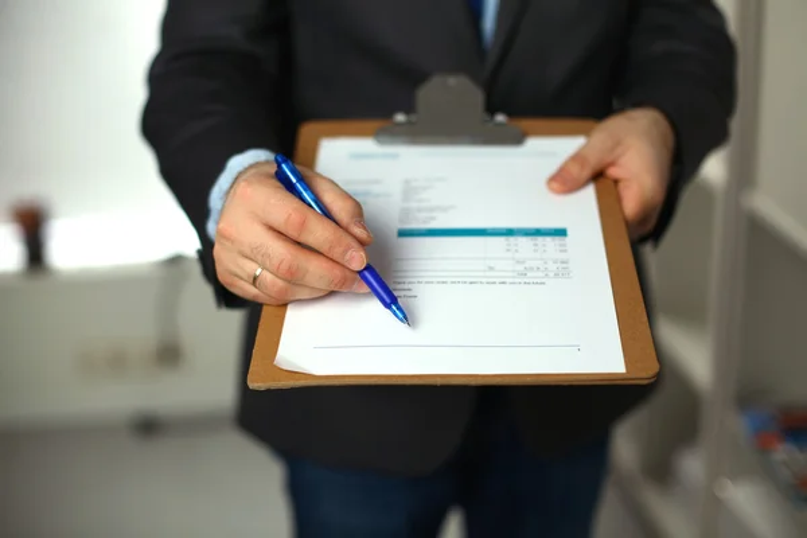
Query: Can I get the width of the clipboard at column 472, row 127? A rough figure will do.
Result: 257 millimetres
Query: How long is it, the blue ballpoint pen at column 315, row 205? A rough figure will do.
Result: 135 millimetres
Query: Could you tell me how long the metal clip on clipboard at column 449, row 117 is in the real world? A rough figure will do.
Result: 105 millimetres
